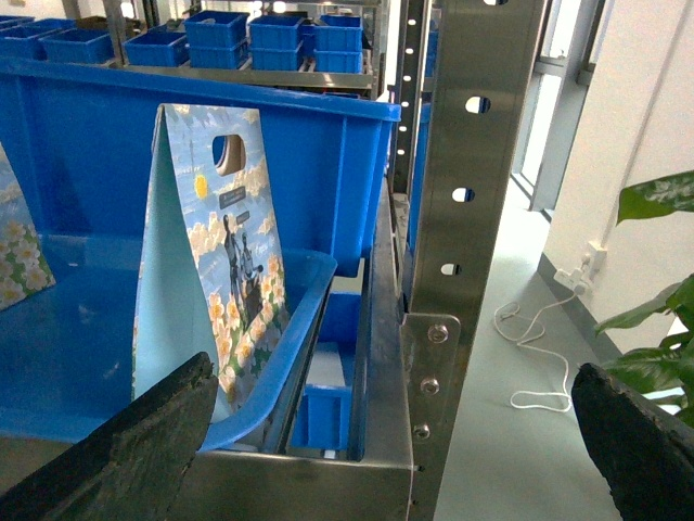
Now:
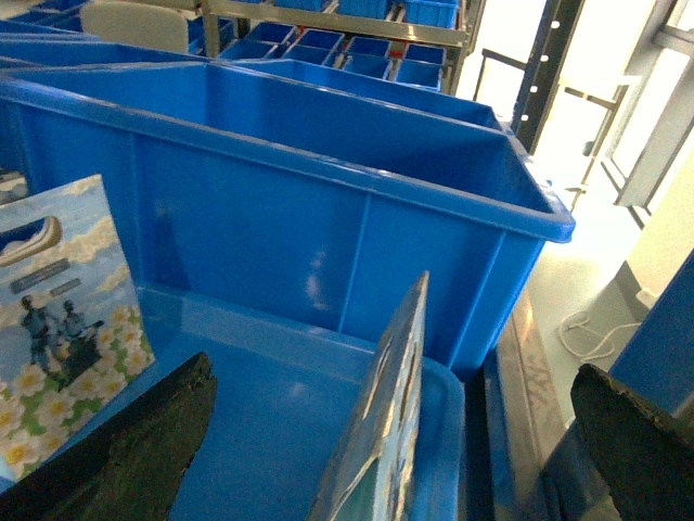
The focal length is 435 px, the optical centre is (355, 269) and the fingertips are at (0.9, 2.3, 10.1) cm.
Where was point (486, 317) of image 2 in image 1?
[353, 204]
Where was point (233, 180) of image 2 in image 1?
[120, 113]
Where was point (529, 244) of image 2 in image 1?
[371, 130]
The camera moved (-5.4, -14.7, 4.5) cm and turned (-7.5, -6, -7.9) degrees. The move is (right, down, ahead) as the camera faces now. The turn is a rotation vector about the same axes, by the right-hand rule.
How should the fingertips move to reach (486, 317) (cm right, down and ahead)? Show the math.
Same point in image 1: (353, 204)
Lens distortion: small
Corrected for the turn = (353, 204) rotated by (7.5, 6, 7.9) degrees = (413, 147)
Shift in y = 147 - 317 = -170 px
Pixels from centre = 147 - 269 = -122 px
Depth = (focal length · move down - pixels from centre · move ahead) / shift = (435 · (-14.7) - (-122) · 4.5) / (-170) = (-6394.5 - (-549)) / (-170) = -5845.5 / (-170) = 34.4 cm
Right of the camera = (x - centre x) · depth / focal length = (486 - 355) · 34.4 / 435 = 10.4 cm
Down from the camera = (y - centre y) · depth / focal length = (317 - 269) · 34.4 / 435 = 3.8 cm
From the fingertips = (right, down, depth) - fingertips = (10.4, 3.8, 34.4) - (0.9, 2.3, 10.1) = (9.5, 1.5, 24.3) cm
Between the fingers? no
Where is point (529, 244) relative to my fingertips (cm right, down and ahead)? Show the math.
Same point in image 1: (371, 130)
Lens distortion: small
Corrected for the turn = (371, 130) rotated by (7.5, 6, 7.9) degrees = (443, 69)
Shift in y = 69 - 244 = -175 px
Pixels from centre = 69 - 269 = -200 px
Depth = (focal length · move down - pixels from centre · move ahead) / shift = (435 · (-14.7) - (-200) · 4.5) / (-175) = (-6394.5 - (-900)) / (-175) = -5494.5 / (-175) = 31.4 cm
Right of the camera = (x - centre x) · depth / focal length = (529 - 355) · 31.4 / 435 = 12.6 cm
Down from the camera = (y - centre y) · depth / focal length = (244 - 269) · 31.4 / 435 = -1.8 cm
From the fingertips = (right, down, depth) - fingertips = (12.6, -1.8, 31.4) - (0.9, 2.3, 10.1) = (11.7, -4.1, 21.3) cm
Between the fingers? no
